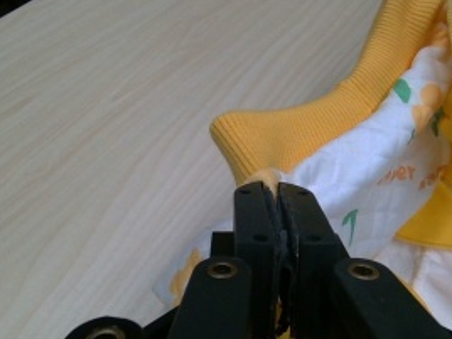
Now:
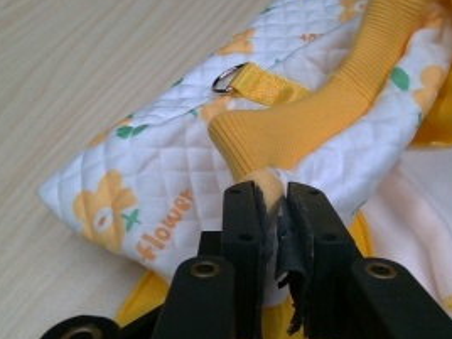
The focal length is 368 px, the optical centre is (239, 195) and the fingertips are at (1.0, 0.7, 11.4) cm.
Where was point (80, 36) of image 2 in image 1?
[176, 131]
